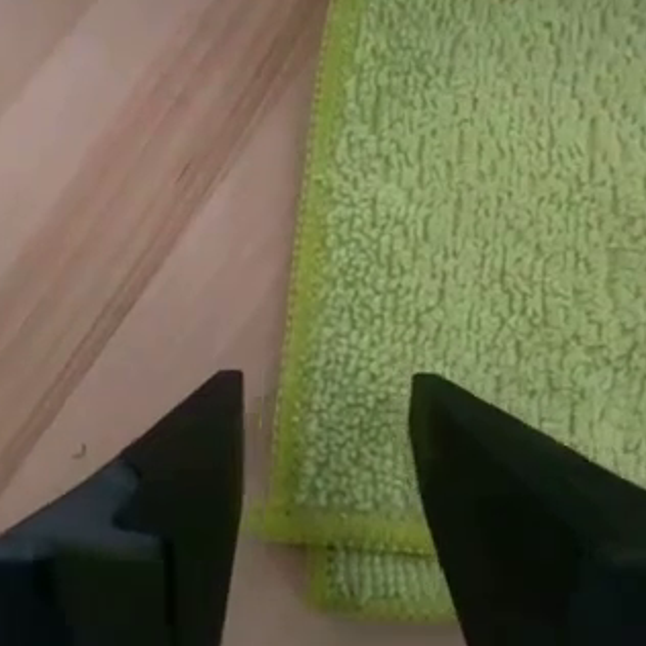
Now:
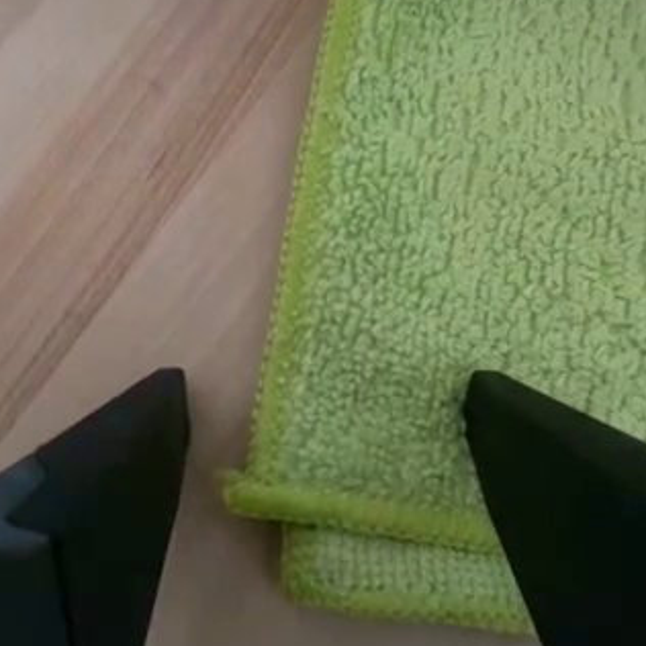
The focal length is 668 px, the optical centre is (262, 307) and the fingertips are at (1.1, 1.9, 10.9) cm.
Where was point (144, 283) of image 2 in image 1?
[170, 285]
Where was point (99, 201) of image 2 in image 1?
[132, 206]
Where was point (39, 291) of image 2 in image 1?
[82, 287]
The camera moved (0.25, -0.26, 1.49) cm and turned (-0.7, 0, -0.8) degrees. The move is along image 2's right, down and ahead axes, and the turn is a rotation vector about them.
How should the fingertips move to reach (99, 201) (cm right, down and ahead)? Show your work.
In image 1: (132, 206)
Lens distortion: small
With the camera's turn undone = (132, 206) rotated by (0.7, 0, 0.8) degrees = (133, 196)
Shift in x = 133 - 99 = 34 px
Pixels from centre = 133 - 262 = -129 px
Depth = (focal length × move right - pixels from centre × move ahead) / shift = (668 × 0.25 - (-129) × 1.49) / 34 = (167 - (-192.21)) / 34 = 359.21 / 34 = 10.6 cm
Right of the camera = (x - centre x) × depth / focal length = (99 - 262) × 10.6 / 668 = -2.6 cm
Down from the camera = (y - centre y) × depth / focal length = (201 - 307) × 10.6 / 668 = -1.7 cm
From the fingertips = (right, down, depth) - fingertips = (-2.6, -1.7, 10.6) - (1.1, 1.9, 10.9) = (-3.7, -3.6, -0.3) cm
Between the fingers? no
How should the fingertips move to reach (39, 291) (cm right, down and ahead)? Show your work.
In image 1: (82, 287)
Lens distortion: small
With the camera's turn undone = (82, 287) rotated by (0.7, 0, 0.8) degrees = (82, 276)
Shift in x = 82 - 39 = 43 px
Pixels from centre = 82 - 262 = -180 px
Depth = (focal length × move right - pixels from centre × move ahead) / shift = (668 × 0.25 - (-180) × 1.49) / 43 = (167 - (-268.2)) / 43 = 435.2 / 43 = 10.1 cm
Right of the camera = (x - centre x) × depth / focal length = (39 - 262) × 10.1 / 668 = -3.4 cm
Down from the camera = (y - centre y) × depth / focal length = (291 - 307) × 10.1 / 668 = -0.2 cm
From the fingertips = (right, down, depth) - fingertips = (-3.4, -0.2, 10.1) - (1.1, 1.9, 10.9) = (-4.5, -2.1, -0.8) cm
Between the fingers? no
